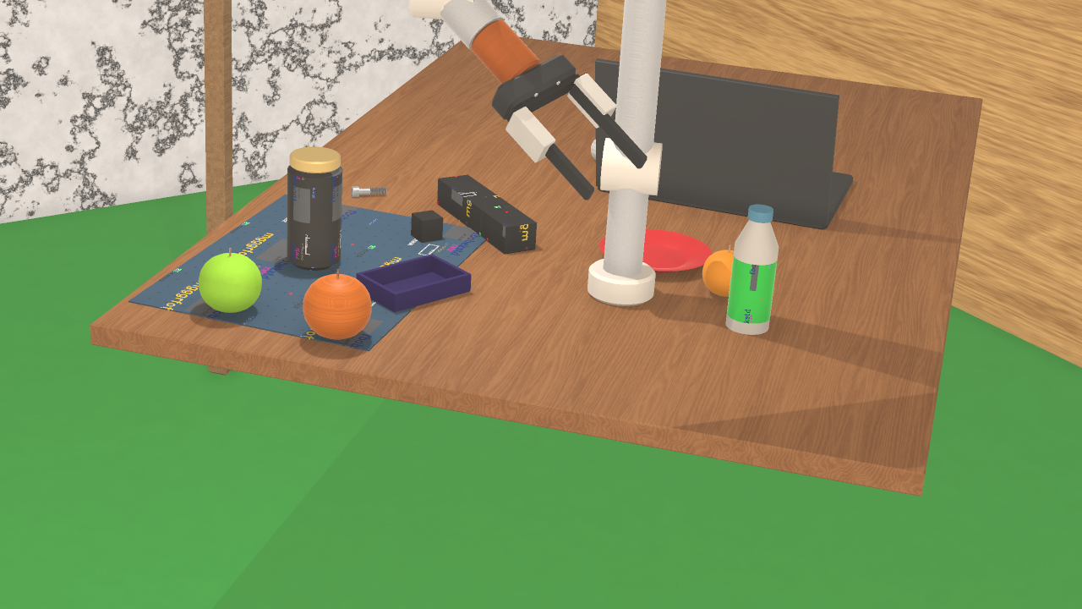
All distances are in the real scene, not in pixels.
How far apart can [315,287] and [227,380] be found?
6.604 feet

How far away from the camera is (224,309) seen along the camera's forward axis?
2.107 m

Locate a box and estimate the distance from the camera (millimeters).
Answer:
[487, 214], 2389 millimeters

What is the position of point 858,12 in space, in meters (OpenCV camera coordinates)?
(0.860, -0.792, 4.768)

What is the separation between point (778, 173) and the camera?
8.186 feet

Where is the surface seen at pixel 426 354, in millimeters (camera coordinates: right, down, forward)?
(-134, 59, 2058)

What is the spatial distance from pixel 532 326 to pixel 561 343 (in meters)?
0.057

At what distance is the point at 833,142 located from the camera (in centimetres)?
243.4

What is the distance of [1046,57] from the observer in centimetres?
428.0

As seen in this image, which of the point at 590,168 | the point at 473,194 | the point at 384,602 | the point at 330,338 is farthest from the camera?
the point at 384,602

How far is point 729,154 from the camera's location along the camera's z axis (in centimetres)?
250.2

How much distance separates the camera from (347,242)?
2.363 metres

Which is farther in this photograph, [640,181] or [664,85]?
[664,85]

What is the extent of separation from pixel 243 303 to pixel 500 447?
5.685 feet

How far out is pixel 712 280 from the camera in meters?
2.252

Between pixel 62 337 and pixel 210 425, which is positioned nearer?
pixel 210 425

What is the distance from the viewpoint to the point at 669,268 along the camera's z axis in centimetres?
232.5

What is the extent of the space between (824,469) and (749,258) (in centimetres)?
33.8

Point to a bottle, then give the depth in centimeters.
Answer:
[753, 274], 213.9 centimeters
